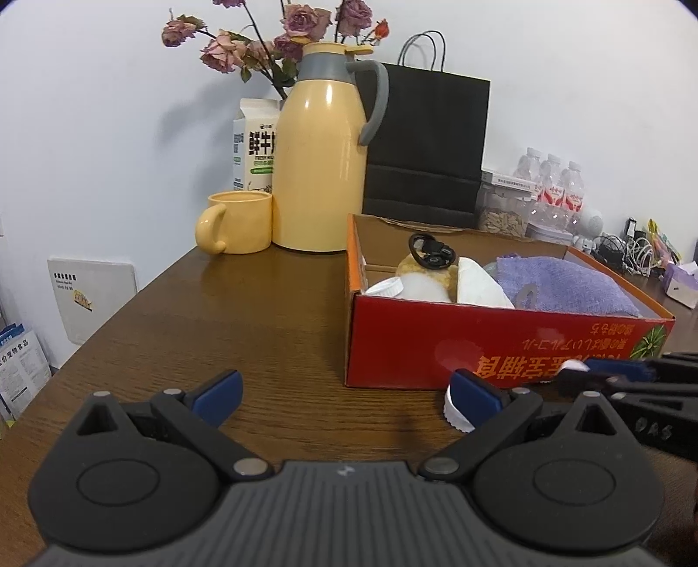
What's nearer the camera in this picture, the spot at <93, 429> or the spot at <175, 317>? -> the spot at <93, 429>
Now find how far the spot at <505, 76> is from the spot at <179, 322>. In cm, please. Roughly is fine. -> approx. 77 centimeters
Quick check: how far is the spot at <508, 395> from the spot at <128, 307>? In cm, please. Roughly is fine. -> approx. 33 centimeters
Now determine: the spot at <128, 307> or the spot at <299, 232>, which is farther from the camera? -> the spot at <299, 232>
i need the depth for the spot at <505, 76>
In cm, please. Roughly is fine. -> approx. 54 centimeters
